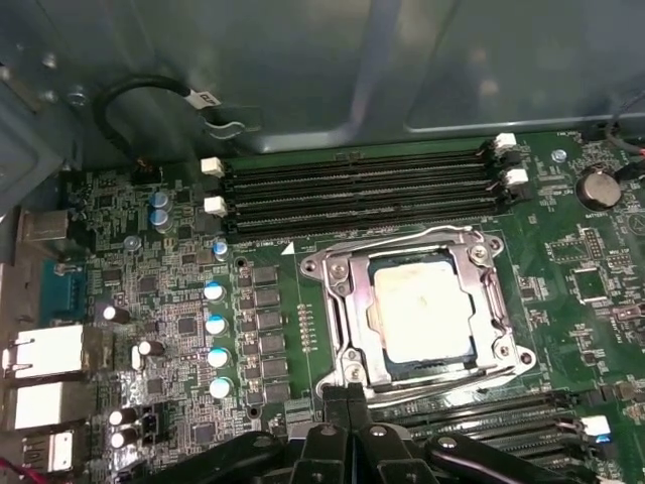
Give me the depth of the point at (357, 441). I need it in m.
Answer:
0.111 m from the camera.
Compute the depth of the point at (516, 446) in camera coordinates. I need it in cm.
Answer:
Close to 16.9 cm.
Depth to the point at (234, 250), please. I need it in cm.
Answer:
The point at (234, 250) sits about 19.1 cm away.
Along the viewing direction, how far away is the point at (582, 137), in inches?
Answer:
Depth: 8.9 in.
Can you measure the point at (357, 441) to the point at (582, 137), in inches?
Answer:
8.5 in or so.
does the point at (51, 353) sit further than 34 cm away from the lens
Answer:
no
